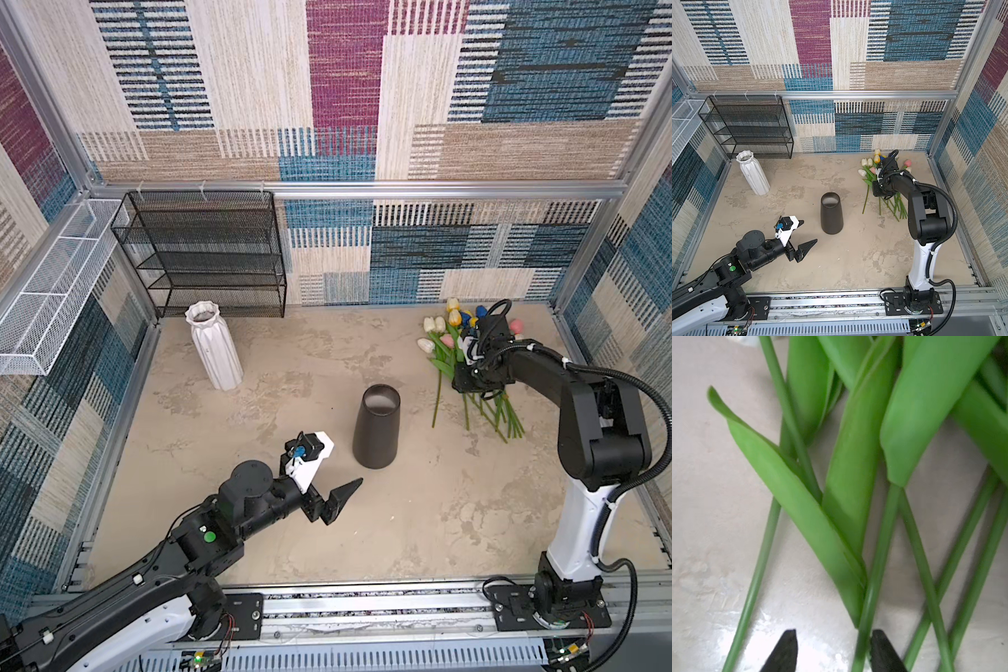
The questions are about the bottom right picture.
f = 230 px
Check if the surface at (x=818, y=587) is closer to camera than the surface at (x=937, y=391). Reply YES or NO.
NO
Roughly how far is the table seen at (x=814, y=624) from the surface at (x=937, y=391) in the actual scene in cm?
approximately 11.4 centimetres
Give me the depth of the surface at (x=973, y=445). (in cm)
approximately 11.1 centimetres
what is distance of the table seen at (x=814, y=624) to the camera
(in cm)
approximately 12.3 centimetres
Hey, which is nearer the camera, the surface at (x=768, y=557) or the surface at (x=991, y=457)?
the surface at (x=991, y=457)
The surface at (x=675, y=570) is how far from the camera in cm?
approximately 13.2 centimetres
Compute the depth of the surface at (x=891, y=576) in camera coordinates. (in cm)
approximately 11.7 centimetres
